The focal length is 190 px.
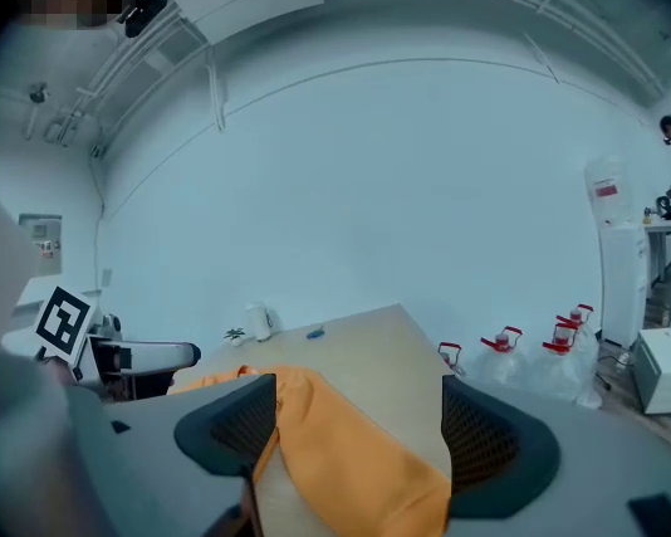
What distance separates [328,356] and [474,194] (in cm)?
97.3

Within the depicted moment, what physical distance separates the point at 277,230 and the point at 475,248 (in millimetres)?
976

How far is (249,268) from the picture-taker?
0.962 m

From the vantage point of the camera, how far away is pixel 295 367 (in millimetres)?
446

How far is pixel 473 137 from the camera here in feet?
2.480

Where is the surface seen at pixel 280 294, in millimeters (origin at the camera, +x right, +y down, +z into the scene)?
(-276, 130, 939)

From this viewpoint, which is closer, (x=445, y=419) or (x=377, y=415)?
(x=445, y=419)

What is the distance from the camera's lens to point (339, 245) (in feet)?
2.897

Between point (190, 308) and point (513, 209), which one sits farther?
point (190, 308)

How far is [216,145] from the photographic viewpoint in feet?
3.209

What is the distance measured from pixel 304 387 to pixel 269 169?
0.999 m

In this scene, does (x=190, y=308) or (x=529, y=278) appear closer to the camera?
(x=529, y=278)

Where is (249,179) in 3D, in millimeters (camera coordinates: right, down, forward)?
(-463, -480, 946)

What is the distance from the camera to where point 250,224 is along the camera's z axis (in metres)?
0.951

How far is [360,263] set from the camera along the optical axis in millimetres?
871

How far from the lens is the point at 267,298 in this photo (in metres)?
0.953

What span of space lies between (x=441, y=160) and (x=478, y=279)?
0.617m

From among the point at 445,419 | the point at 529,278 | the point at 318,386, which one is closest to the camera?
the point at 445,419

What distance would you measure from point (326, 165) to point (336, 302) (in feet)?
2.192

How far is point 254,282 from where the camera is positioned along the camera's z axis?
0.960 metres

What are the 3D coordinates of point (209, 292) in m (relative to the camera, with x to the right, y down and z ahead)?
(-0.743, 0.128, 1.014)

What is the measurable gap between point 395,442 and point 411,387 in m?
0.120

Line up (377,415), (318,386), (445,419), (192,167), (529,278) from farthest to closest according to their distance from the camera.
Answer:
1. (192,167)
2. (529,278)
3. (318,386)
4. (377,415)
5. (445,419)
